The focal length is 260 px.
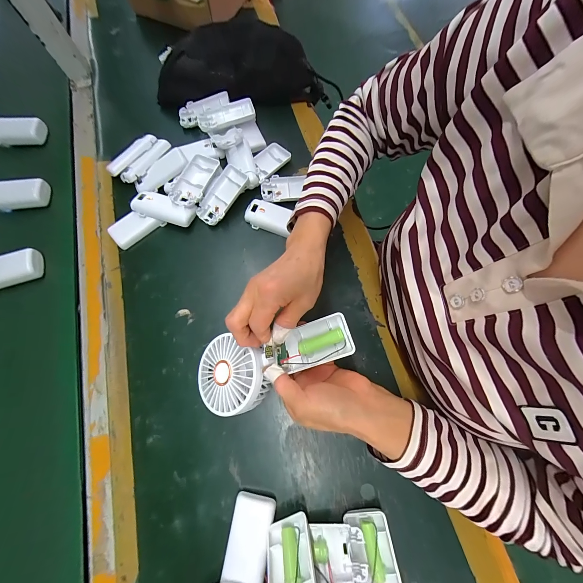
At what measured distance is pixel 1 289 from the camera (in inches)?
15.31

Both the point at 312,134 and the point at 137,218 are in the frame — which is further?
the point at 312,134

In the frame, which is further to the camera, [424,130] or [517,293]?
[424,130]

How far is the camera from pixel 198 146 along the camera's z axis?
45.2 centimetres

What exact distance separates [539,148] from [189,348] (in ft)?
1.253

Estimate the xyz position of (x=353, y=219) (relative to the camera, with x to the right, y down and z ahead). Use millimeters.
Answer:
(98, -114, 419)

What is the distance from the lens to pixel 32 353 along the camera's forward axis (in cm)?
41.3

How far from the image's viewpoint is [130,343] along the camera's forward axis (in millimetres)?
356

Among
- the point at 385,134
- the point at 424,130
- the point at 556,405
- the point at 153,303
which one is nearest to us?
the point at 556,405

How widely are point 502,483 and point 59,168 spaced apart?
0.855 meters

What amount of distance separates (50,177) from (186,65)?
0.370 meters

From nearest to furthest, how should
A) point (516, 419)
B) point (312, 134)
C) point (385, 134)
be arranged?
point (516, 419), point (385, 134), point (312, 134)

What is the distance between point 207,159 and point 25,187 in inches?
11.72

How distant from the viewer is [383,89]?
0.940ft

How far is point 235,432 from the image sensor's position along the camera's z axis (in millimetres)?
326

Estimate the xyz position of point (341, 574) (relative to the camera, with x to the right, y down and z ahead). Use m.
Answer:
(0.050, 0.281, 0.261)

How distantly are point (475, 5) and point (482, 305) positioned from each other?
0.814 feet

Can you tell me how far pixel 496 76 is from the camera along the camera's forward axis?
0.184m

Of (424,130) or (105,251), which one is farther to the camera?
(105,251)

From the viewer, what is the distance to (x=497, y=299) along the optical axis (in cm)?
20.3

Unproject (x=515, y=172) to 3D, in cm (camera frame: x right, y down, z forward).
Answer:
(16.3, -8.6, 19.2)

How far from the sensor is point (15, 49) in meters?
0.462

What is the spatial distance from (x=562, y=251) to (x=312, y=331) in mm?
204
